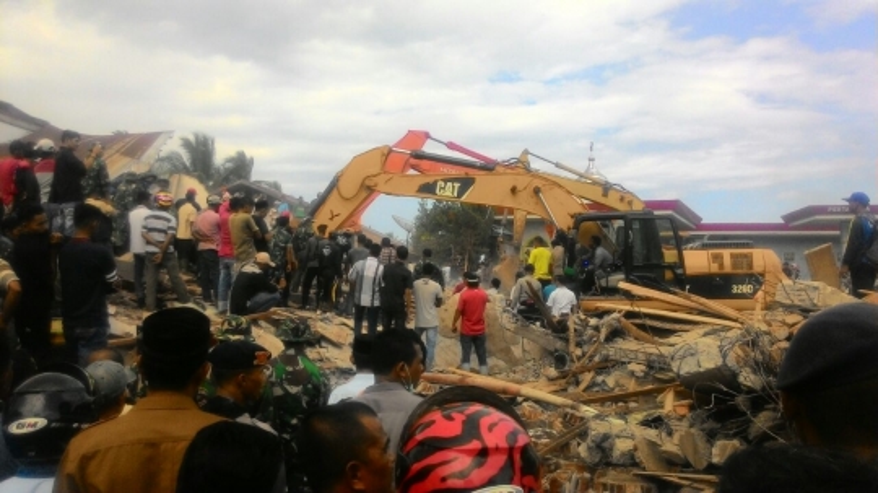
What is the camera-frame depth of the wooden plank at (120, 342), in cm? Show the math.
Edge pixels: (107, 343), (136, 342)
Physical span parallel to the image plane ≈ 32.0 cm
Span in pixels = sqrt((136 - 107)^2 + (343 - 342)^2) = 29 px
Focal length ≈ 850 px
Depth = focal length * physical span / span in pixels = 850 * 32.0 / 29 = 937.9 cm
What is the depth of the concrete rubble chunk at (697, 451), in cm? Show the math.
Edge pixels: (695, 428), (695, 468)
Physical span parallel to the image plane ≈ 31.5 cm
Span in pixels = 468 - 428 = 40 px
Depth = focal length * physical span / span in pixels = 850 * 31.5 / 40 = 669.4 cm
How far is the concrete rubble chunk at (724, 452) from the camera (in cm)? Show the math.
Edge pixels: (711, 463), (740, 441)
Physical span parallel to the image plane ≈ 27.8 cm
Span in pixels = sqrt((740 - 711)^2 + (463 - 441)^2) = 36 px
Depth = focal length * physical span / span in pixels = 850 * 27.8 / 36 = 656.4 cm
